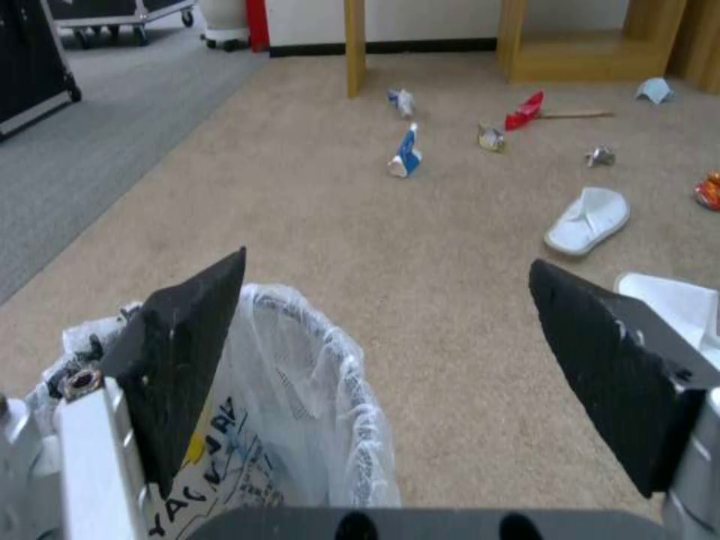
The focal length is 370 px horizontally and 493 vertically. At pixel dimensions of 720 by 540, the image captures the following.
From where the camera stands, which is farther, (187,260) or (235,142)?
(235,142)

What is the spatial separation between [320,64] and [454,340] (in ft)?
5.276

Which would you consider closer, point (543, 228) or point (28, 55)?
point (543, 228)

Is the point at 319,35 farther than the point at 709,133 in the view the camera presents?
Yes

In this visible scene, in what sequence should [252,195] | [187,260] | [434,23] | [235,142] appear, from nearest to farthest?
[187,260] → [252,195] → [235,142] → [434,23]

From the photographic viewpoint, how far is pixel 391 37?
194.7cm

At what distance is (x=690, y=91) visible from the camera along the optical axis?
1333mm

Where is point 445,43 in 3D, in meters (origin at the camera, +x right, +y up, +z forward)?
(0.461, 0.913, 1.920)

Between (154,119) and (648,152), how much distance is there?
176.0 cm

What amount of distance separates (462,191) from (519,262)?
0.836ft

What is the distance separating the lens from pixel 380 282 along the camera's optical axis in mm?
737

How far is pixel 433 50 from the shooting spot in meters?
1.945

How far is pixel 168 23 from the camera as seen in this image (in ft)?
10.050

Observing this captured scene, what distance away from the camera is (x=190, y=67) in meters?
2.065

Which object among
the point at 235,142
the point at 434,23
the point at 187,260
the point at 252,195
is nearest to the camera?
the point at 187,260

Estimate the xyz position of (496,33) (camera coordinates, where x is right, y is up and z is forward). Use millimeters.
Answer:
(713, 928, 1867)

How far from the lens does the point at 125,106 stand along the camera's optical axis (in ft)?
5.401

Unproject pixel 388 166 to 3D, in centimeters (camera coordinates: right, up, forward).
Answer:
(8.6, 22.4, 102.6)

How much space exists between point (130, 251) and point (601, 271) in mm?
1032

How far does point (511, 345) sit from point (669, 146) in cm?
86.4

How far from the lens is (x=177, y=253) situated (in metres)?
0.838

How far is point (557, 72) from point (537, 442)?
138.2cm

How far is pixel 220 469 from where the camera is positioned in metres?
0.342
